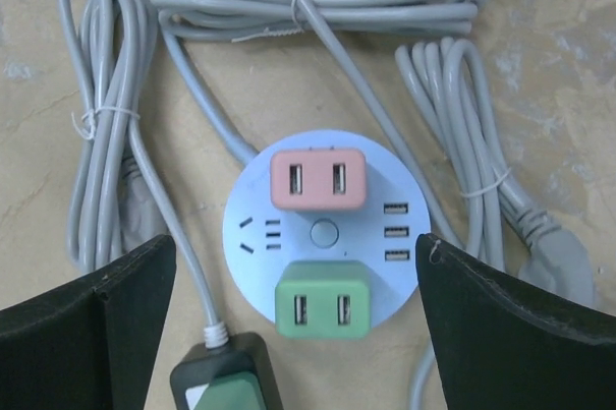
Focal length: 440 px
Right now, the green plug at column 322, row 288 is 1.7 inches from the gripper tips.
